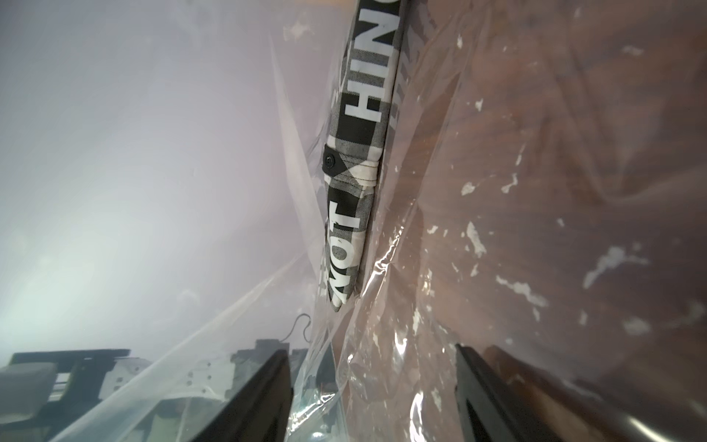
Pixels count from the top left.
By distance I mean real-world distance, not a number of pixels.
Prompt: The spot at pixel (530,264) from the spot at pixel (184,145), distance?
Response: 69 centimetres

Prompt: How far would I have to move to get from the spot at pixel (238,114) to the spot at pixel (408,384) in a straight line?
Response: 62 centimetres

Prompt: Given 30 centimetres, is the spot at pixel (427,336) nearer the camera than that? Return a boolean.
Response: true

Prompt: How far back from the lens is the spot at pixel (530,264)?
Response: 9 centimetres

